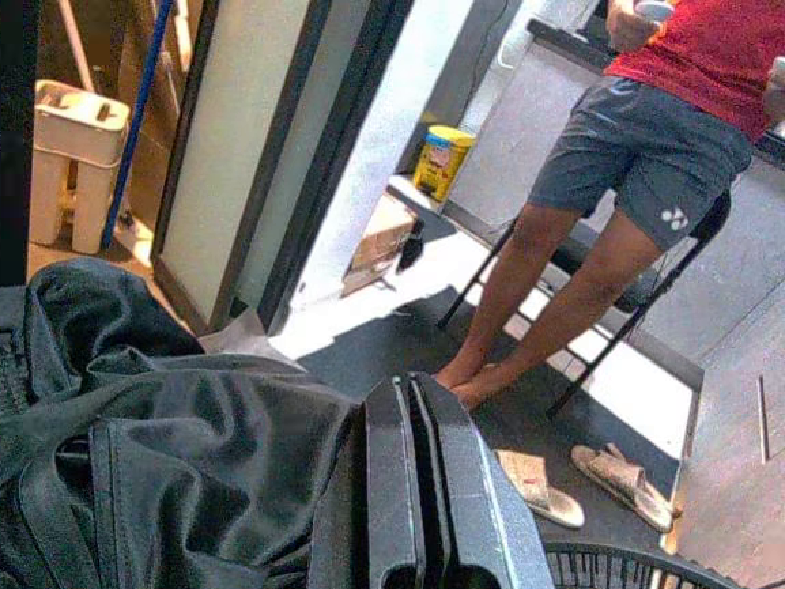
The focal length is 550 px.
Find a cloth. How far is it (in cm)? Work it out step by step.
Pixel: (631, 139)
Opposite edges: (565, 129), (711, 206)
Span in the image = √((711 − 565)² + (206 − 129)²) = 165 px
Real span ≈ 32.6 cm
Depth = focal length × real span / span in the image = 550 × 32.6 / 165 = 108.7 cm
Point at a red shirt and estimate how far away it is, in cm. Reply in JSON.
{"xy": [710, 57], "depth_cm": 97.1}
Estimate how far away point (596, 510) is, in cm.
127.8
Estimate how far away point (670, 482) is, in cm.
150.6
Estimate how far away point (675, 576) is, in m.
0.330
